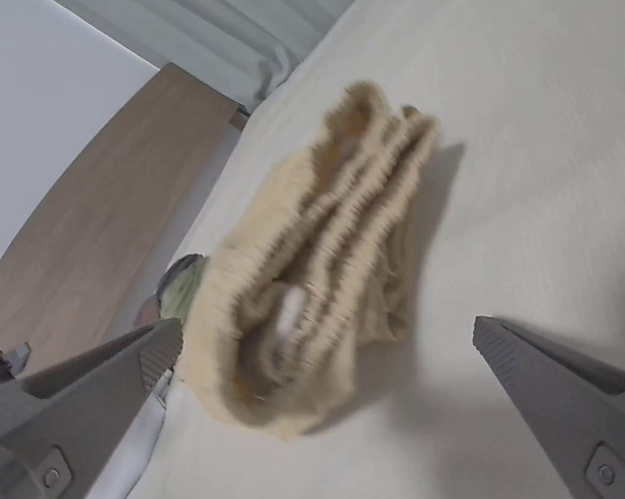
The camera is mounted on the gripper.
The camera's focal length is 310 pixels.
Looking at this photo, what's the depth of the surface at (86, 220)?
The camera is 90.4 cm from the surface at (86, 220).

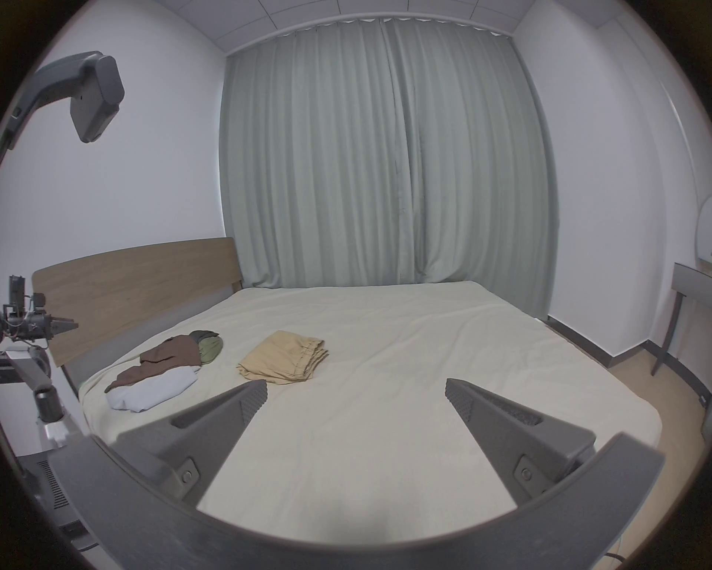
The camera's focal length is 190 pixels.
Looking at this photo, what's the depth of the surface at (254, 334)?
The camera is 79.0 cm from the surface at (254, 334).

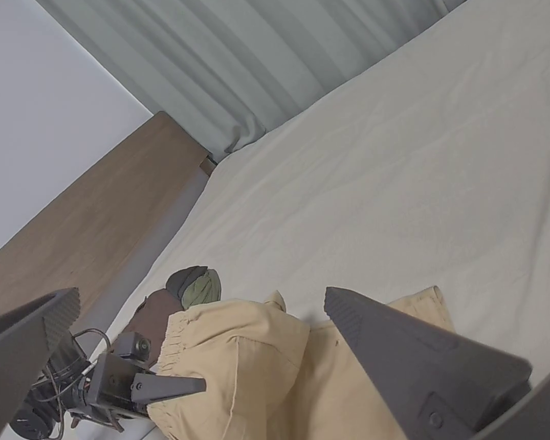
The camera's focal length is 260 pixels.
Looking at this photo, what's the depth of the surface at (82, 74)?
The camera is 105.5 cm from the surface at (82, 74).

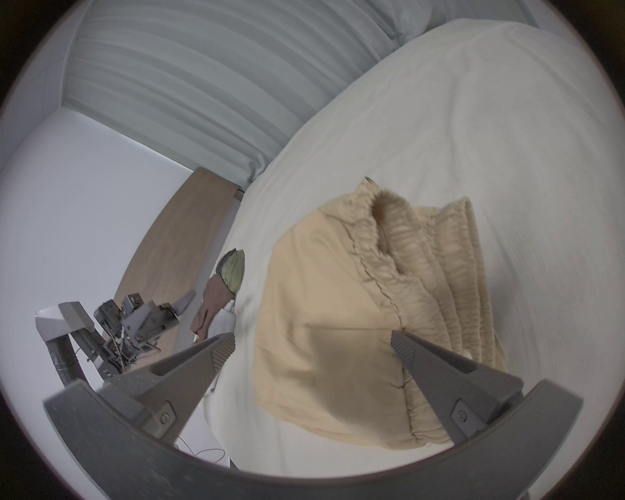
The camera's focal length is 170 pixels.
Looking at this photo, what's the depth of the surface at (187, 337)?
The camera is 72.1 cm from the surface at (187, 337).

